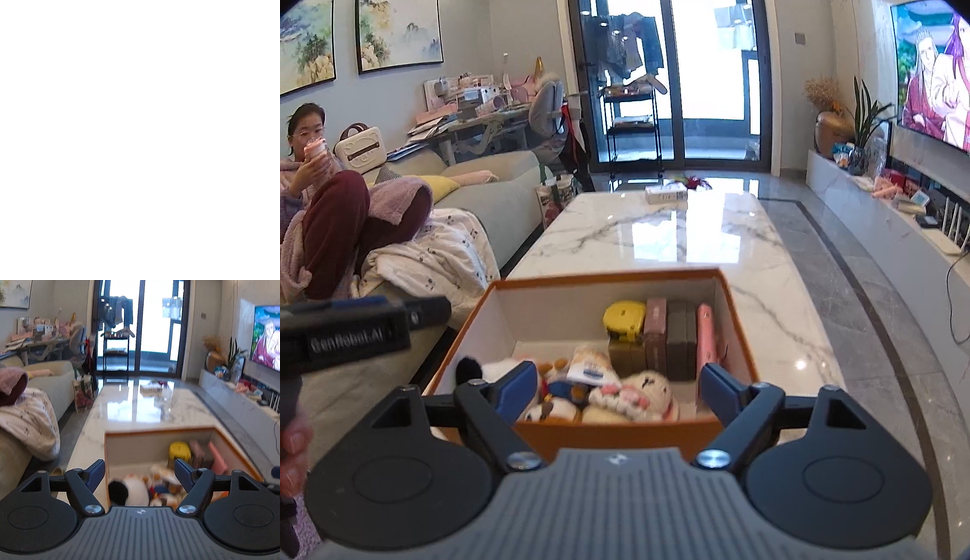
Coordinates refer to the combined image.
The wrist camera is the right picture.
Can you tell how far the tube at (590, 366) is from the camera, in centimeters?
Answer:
That's 35.9 centimeters.
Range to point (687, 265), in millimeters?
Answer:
Around 611 millimeters.
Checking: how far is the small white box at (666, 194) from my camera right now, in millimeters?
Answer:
Roughly 893 millimeters.
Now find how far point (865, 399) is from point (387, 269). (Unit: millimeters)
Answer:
It's about 1410 millimeters.
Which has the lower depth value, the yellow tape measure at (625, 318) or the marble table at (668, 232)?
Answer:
The nearer one is the yellow tape measure.
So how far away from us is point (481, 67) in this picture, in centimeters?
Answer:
The depth is 205.2 centimeters.
